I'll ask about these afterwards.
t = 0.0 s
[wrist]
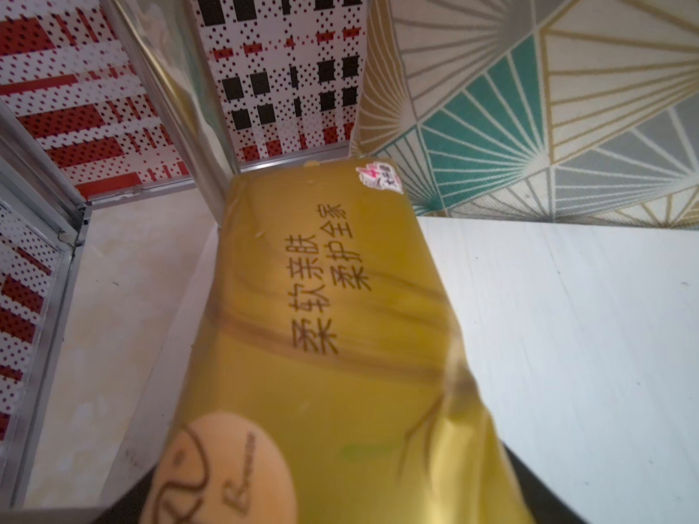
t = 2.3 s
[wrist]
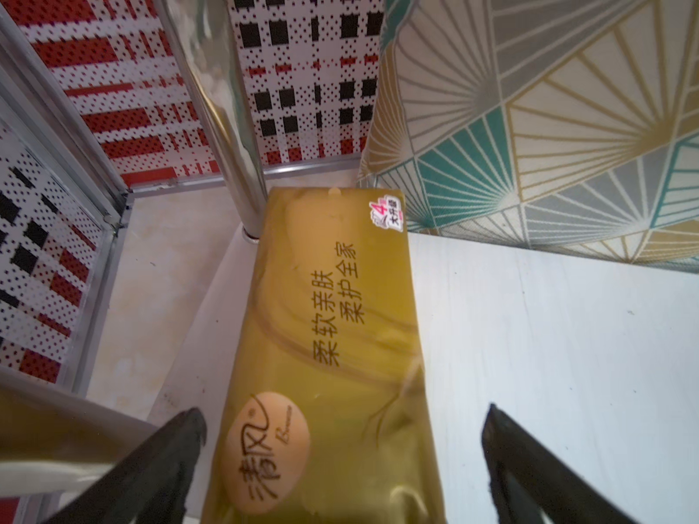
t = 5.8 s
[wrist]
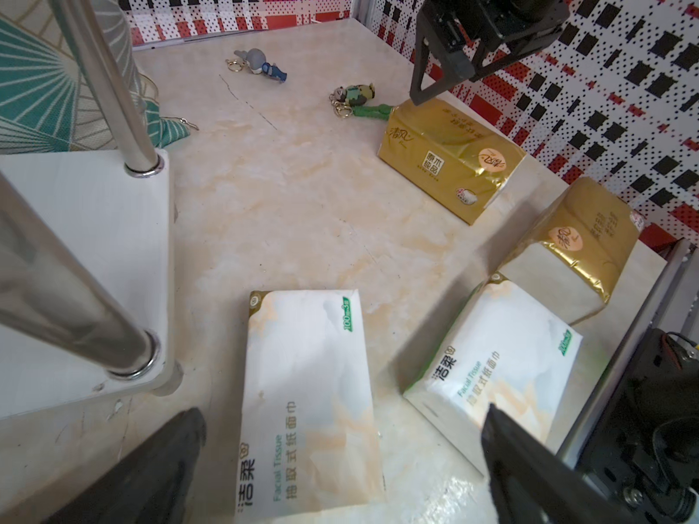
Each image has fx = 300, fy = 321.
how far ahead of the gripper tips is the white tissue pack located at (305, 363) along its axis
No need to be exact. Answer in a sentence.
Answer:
The white tissue pack located at (305, 363) is 9cm ahead.
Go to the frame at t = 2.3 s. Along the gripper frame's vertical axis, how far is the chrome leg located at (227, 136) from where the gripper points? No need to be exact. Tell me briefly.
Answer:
About 7cm up.
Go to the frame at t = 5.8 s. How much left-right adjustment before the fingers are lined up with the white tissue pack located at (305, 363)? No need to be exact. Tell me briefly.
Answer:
About 2cm to the left.
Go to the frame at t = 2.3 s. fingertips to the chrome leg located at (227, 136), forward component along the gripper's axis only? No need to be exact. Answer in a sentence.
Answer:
It's 13cm.
